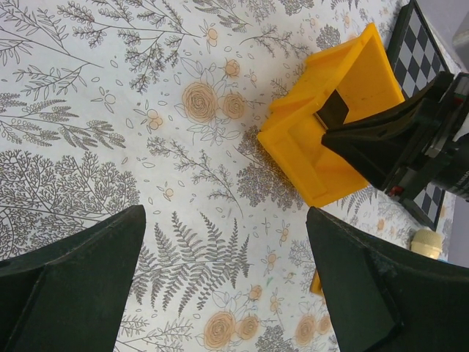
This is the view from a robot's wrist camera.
The gap between the jaw tips and the fern-printed table cover located at (135, 100) is about 151 millimetres.
To grasp the yellow plastic bin located at (323, 175), the jaws have to slide right.
Looking down the gripper's axis, the fingertips are behind the yellow plastic bin located at (323, 175) by 146 millimetres.
